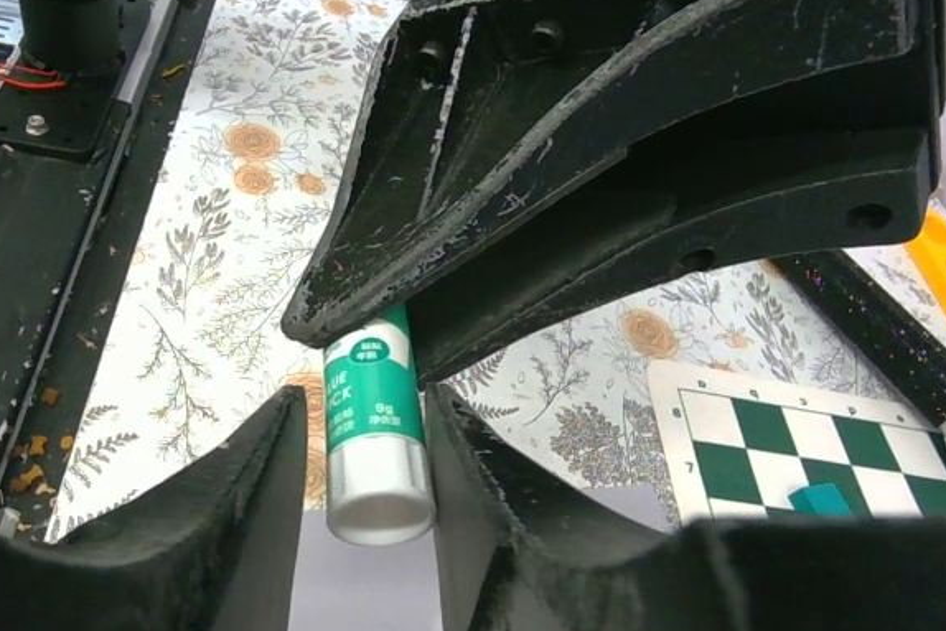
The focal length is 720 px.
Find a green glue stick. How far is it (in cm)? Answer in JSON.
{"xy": [378, 457], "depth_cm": 12.5}
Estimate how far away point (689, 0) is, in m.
0.129
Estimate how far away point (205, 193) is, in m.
0.465
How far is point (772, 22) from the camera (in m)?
0.113
